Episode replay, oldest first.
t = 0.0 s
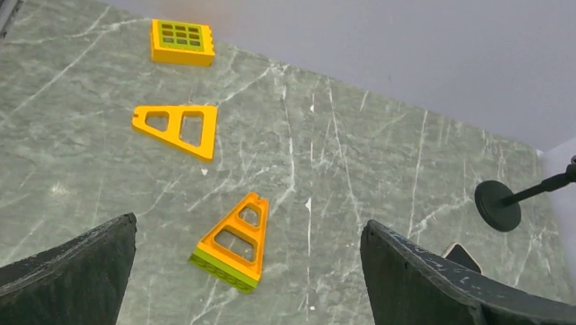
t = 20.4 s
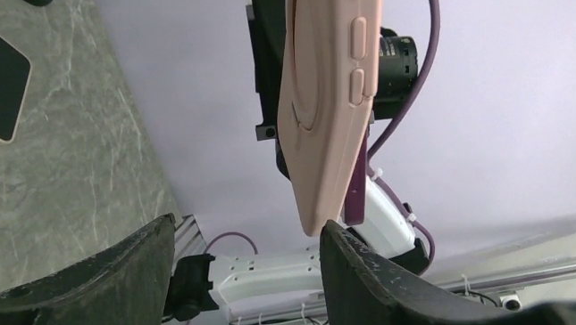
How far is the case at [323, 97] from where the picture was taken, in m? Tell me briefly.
It's roughly 0.12 m from the lens.

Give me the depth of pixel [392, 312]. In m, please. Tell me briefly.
Estimated at 0.07 m.

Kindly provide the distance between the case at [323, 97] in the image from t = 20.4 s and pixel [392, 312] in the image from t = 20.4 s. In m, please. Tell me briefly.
That's roughly 0.07 m.

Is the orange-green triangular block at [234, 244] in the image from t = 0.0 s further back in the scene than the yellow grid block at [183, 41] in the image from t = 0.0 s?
no

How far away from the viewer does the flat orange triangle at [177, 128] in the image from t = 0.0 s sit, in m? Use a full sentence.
The camera is 0.58 m from the flat orange triangle at [177, 128] in the image from t = 0.0 s.

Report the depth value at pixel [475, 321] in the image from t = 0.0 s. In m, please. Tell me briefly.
That's 0.07 m.

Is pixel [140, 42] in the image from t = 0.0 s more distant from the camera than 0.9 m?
no

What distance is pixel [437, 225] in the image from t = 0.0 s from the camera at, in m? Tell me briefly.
Around 0.73 m.

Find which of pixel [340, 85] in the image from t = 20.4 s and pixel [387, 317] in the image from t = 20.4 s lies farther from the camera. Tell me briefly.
pixel [340, 85] in the image from t = 20.4 s

